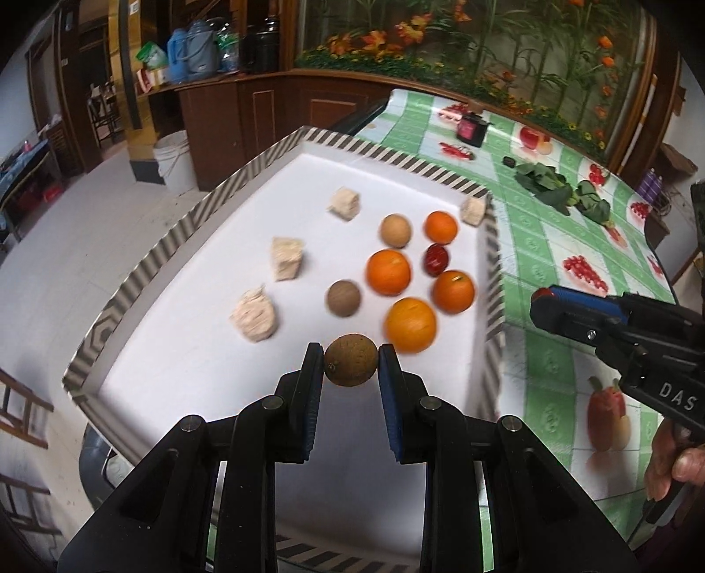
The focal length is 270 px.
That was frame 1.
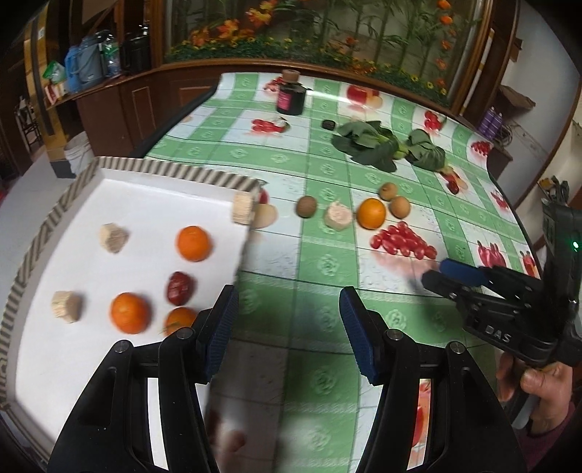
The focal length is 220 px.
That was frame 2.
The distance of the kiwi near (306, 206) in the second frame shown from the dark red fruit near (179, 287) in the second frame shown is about 0.143 m.
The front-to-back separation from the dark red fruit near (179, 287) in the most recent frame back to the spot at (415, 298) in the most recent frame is 0.043 m.
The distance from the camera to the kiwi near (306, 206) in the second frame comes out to 0.226 m.
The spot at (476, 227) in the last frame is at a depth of 0.284 m.
